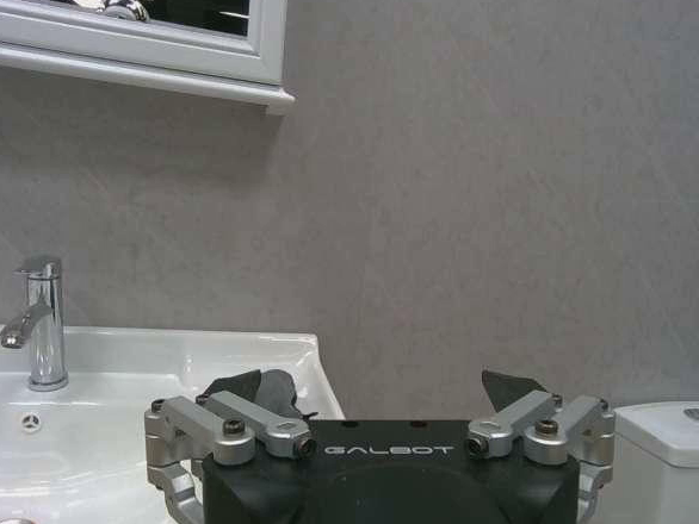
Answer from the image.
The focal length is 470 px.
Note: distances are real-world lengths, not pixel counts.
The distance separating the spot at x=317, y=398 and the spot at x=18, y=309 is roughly 48.3 cm.
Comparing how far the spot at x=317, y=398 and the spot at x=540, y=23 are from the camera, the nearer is the spot at x=317, y=398.
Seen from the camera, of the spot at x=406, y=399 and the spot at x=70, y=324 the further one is the spot at x=406, y=399.
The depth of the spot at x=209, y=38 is 61.6 cm.
